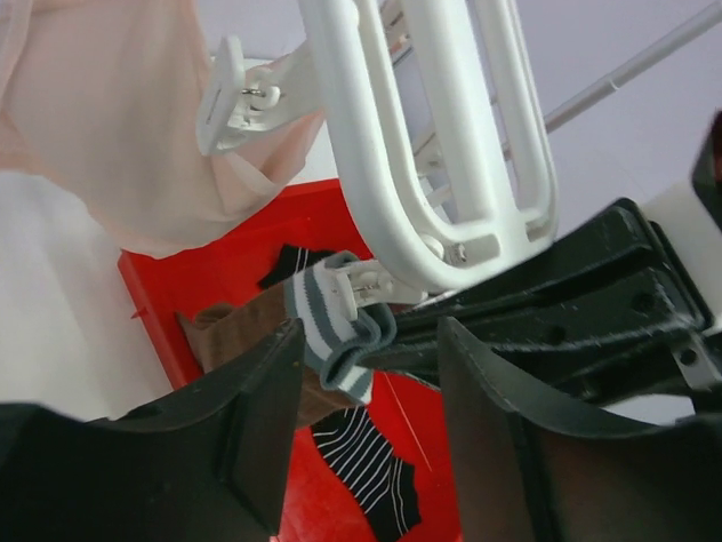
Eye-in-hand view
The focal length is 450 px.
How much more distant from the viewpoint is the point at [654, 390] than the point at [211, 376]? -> 7.6 cm.
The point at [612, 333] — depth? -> 16.0 cm.
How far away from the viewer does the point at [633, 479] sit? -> 4.2 cm.
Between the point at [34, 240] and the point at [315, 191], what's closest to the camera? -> The point at [34, 240].
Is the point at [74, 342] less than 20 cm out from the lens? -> No.
